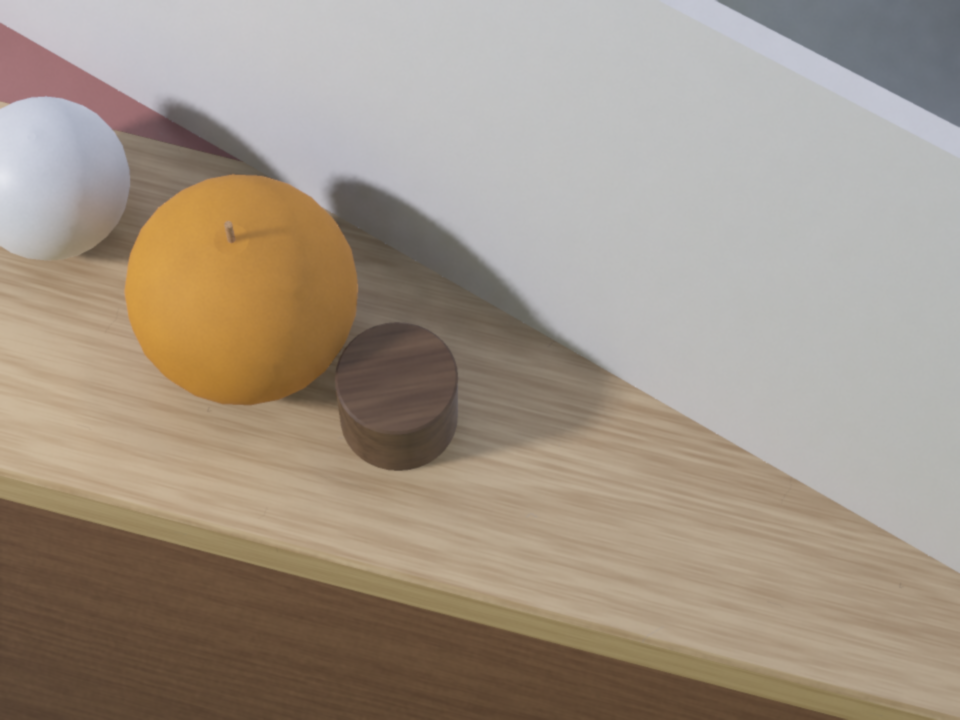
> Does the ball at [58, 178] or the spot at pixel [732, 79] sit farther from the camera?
the ball at [58, 178]
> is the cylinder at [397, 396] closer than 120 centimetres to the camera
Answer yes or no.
yes
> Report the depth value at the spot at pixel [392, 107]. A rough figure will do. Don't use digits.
sixty-two centimetres
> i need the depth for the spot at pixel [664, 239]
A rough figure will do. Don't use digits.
fifty-nine centimetres
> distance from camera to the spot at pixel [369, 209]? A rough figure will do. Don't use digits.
sixty-nine centimetres
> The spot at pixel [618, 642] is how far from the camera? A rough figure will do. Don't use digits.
sixty-six centimetres
